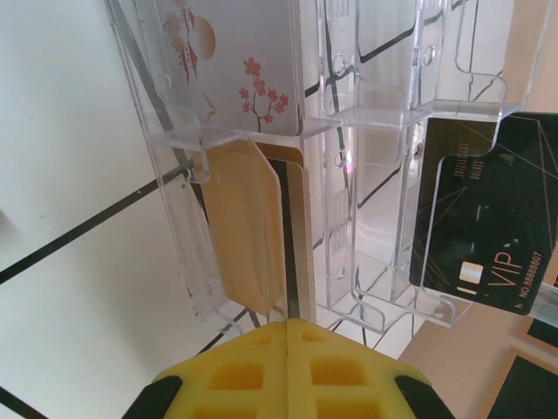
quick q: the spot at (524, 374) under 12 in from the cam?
no
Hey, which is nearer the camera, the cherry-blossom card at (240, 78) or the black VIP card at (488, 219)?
the cherry-blossom card
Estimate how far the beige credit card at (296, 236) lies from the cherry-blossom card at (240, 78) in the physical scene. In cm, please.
5.9 cm
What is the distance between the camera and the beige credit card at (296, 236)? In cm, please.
13.0 cm
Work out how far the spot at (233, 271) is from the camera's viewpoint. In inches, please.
6.5 in
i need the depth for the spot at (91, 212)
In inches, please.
4.9 in
